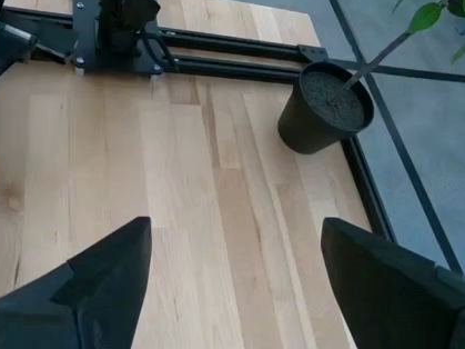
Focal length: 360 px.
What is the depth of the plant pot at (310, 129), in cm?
52.2
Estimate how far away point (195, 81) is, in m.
0.573
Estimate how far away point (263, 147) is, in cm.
55.5
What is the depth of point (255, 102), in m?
0.593
